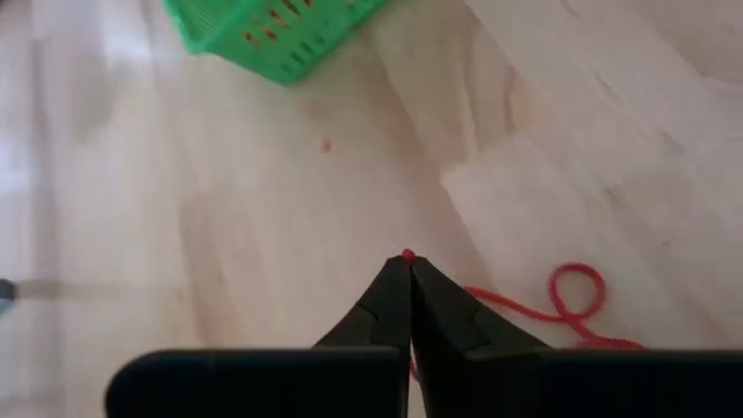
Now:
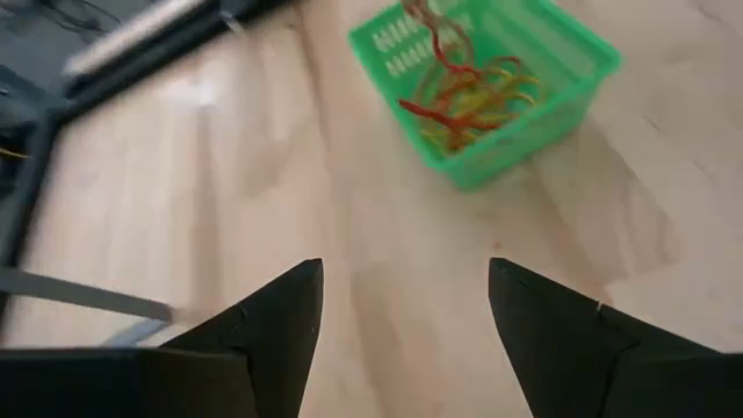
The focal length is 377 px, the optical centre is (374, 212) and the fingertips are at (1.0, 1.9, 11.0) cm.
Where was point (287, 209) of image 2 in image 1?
[117, 147]
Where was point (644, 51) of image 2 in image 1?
out of view
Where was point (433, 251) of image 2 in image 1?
[260, 164]
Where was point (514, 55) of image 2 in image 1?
out of view
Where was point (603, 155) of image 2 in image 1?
[445, 4]
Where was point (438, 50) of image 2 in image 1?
out of view
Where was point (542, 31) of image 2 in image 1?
out of view
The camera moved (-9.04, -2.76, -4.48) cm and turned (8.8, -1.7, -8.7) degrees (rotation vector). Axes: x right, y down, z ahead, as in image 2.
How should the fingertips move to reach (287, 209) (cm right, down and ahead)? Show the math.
Same point in image 1: (117, 147)
Lens distortion: small
Corrected for the turn = (117, 147) rotated by (-8.8, 1.7, 8.7) degrees = (146, 170)
Parallax in x = 146 - 287 = -141 px
Pixels from centre = 146 - 374 = -228 px
Depth = (focal length × move right - pixels from centre × move ahead) / parallax = (377 × (-9.04) - (-228) × (-4.48)) / (-141) = (-3408.08 - 1021.44) / (-141) = -4429.52 / (-141) = 31.4 cm
Right of the camera = (x - centre x) × depth / focal length = (287 - 374) × 31.4 / 377 = -7.2 cm
Down from the camera = (y - centre y) × depth / focal length = (209 - 212) × 31.4 / 377 = -0.2 cm
Offset = (right, down, depth) - fingertips = (-7.2, -0.2, 31.4) - (1.0, 1.9, 11.0) = (-8.2, -2.1, 20.4) cm
If I closed now, would that point be between the fingertips? no
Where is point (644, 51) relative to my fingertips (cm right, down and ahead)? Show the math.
Same point in image 1: out of view, so can't triangulate
Depth ≈ 24.8 cm
Right of the camera ≈ 18.1 cm
Down from the camera ≈ -10.7 cm
Offset = (right, down, depth) - fingertips = (18.1, -10.7, 24.8) - (1.0, 1.9, 11.0) = (17.1, -12.6, 13.8) cm
If I closed now, would that point be between the fingertips? no
